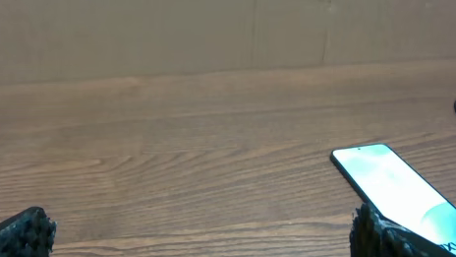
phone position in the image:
411,200
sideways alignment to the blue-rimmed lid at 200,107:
no blue-rimmed lid in this image
